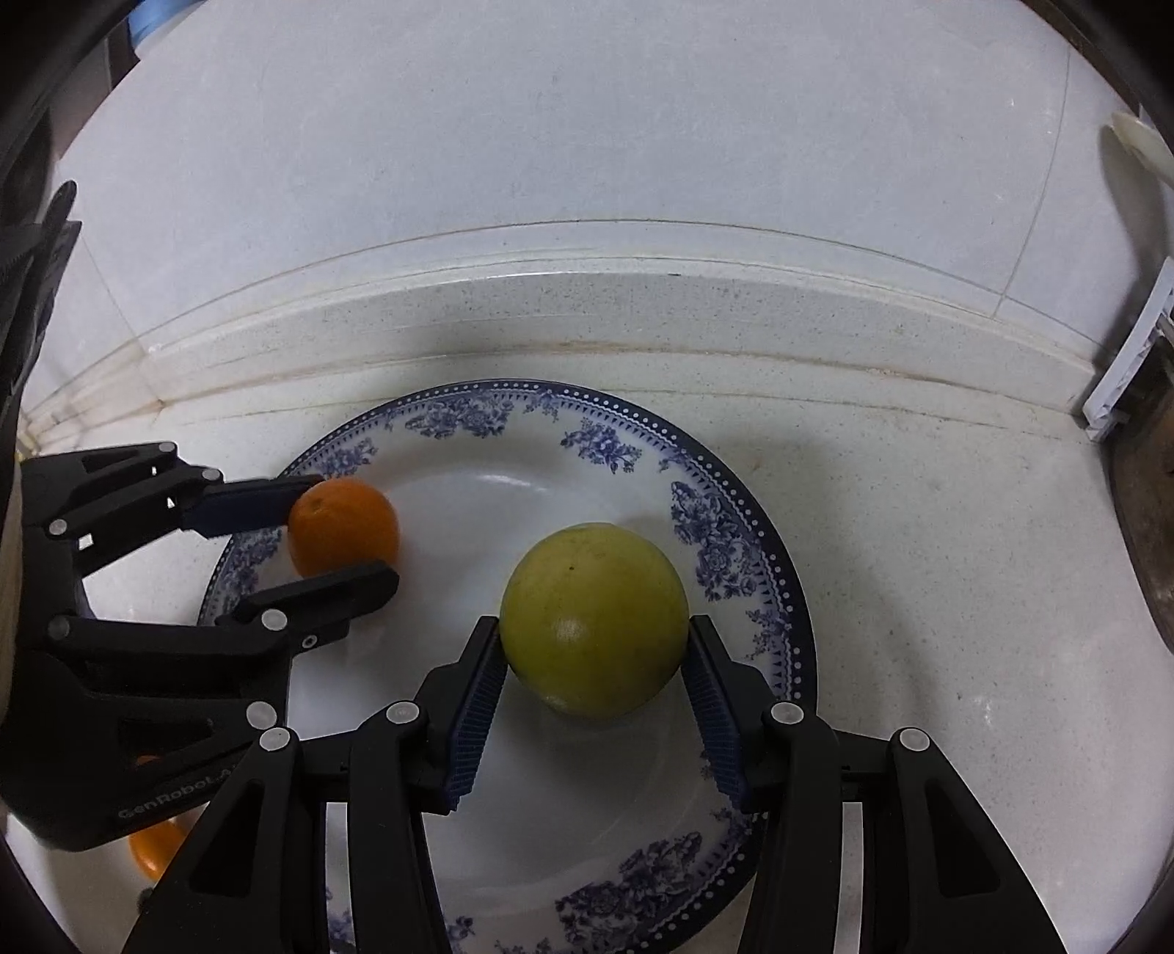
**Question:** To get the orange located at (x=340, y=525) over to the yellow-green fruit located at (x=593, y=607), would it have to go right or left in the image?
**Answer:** Right.

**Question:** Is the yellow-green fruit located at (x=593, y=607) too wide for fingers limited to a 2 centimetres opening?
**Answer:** Yes.

